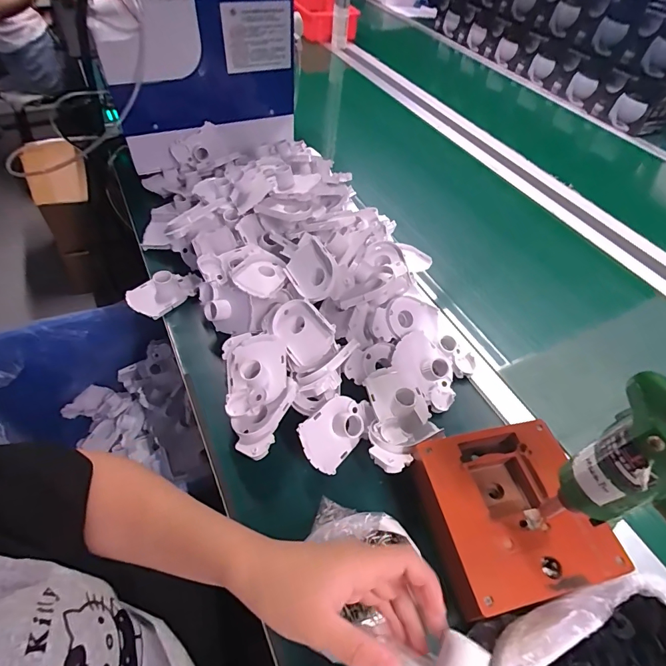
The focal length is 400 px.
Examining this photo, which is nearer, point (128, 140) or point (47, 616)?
point (47, 616)

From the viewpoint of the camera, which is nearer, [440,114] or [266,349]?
[266,349]

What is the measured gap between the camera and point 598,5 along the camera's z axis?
1.027 metres

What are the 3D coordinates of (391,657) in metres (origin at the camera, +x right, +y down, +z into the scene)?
(0.034, 0.189, 0.231)

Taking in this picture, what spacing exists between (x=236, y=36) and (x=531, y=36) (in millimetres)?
1060

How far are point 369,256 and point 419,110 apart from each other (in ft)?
2.739

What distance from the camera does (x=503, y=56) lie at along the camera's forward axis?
1300 mm

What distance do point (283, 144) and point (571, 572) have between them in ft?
2.596

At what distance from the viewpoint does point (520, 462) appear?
41.8cm

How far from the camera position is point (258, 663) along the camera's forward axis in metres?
0.526

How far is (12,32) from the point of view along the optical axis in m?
1.295

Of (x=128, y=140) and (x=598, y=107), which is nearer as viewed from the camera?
(x=128, y=140)

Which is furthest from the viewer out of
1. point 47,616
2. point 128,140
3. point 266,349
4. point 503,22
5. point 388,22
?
point 388,22

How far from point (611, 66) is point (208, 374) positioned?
128.7cm

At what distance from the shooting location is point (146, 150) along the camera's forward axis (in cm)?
72.7

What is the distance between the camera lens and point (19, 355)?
2.286 feet

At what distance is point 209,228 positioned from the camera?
24.46 inches

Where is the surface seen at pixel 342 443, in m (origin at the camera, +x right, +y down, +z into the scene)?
(0.011, 0.128, 0.460)

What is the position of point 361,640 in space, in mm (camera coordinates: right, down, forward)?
(16, 179, 232)

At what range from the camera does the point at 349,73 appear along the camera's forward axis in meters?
1.357

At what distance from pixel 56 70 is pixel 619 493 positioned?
6.175 ft

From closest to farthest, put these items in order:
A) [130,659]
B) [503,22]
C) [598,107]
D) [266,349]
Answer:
[130,659]
[266,349]
[598,107]
[503,22]

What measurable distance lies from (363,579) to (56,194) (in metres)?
1.364
